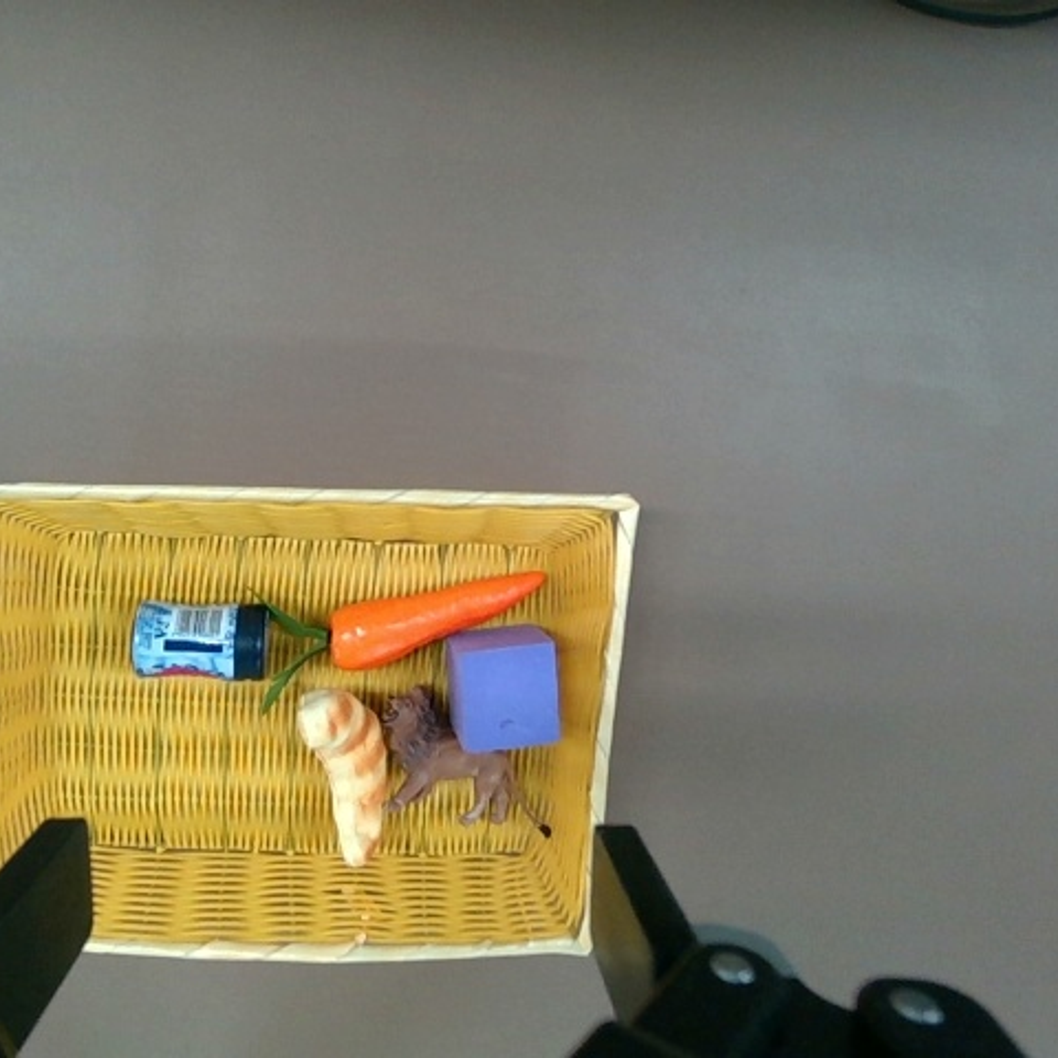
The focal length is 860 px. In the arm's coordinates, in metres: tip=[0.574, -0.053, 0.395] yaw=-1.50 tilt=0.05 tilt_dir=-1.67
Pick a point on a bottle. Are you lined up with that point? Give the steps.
Bottle: pixel (177, 640)
Spot straight below the gripper: (353, 551)
Gap right in the picture ≈ -0.104 m
Gap up in the picture ≈ -0.045 m
Picture right, in the arm's axes = (cos(yaw), sin(yaw)) = (cos(-1.50), sin(-1.50)) = (0.071, -0.997)
Picture up, in the arm's axes = (-sin(yaw), cos(yaw)) = (0.997, 0.071)
Move = gap right · picture right + gap up · picture up = -0.104 · (0.071, -0.997) + (-0.045) · (0.997, 0.071) = (-0.052, 0.100) m
New position = tip + move = (0.574, -0.053) + (-0.052, 0.100) = (0.522, 0.047) m
Distance to move = √((-0.052)² + 0.100²) = 0.113 m
Lined up (within 0.02 m)? 0.113 ≥ 0.02, so no
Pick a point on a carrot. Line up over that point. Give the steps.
Carrot: pixel (373, 633)
Spot straight below the gripper: (353, 551)
Gap right in the picture ≈ 0.011 m
Gap up in the picture ≈ -0.046 m
Picture right, in the arm's axes = (cos(yaw), sin(yaw)) = (cos(-1.50), sin(-1.50)) = (0.071, -0.997)
Picture up, in the arm's axes = (-sin(yaw), cos(yaw)) = (0.997, 0.071)
Move = gap right · picture right + gap up · picture up = 0.011 · (0.071, -0.997) + (-0.046) · (0.997, 0.071) = (-0.045, -0.014) m
New position = tip + move = (0.574, -0.053) + (-0.045, -0.014) = (0.529, -0.067) m
Distance to move = √((-0.045)² + (-0.014)²) = 0.047 m
Lined up before the move (within 0.02 m)? 0.047 ≥ 0.02, so no
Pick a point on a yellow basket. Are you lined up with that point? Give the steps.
Yellow basket: pixel (197, 792)
Spot straight below the gripper: (353, 551)
Gap right in the picture ≈ -0.107 m
Gap up in the picture ≈ -0.161 m
Picture right, in the arm's axes = (cos(yaw), sin(yaw)) = (cos(-1.50), sin(-1.50)) = (0.071, -0.997)
Picture up, in the arm's axes = (-sin(yaw), cos(yaw)) = (0.997, 0.071)
Move = gap right · picture right + gap up · picture up = -0.107 · (0.071, -0.997) + (-0.161) · (0.997, 0.071) = (-0.168, 0.095) m
New position = tip + move = (0.574, -0.053) + (-0.168, 0.095) = (0.406, 0.042) m
Distance to move = √((-0.168)² + 0.095²) = 0.193 m
Lined up (within 0.02 m)? 0.193 ≥ 0.02, so no
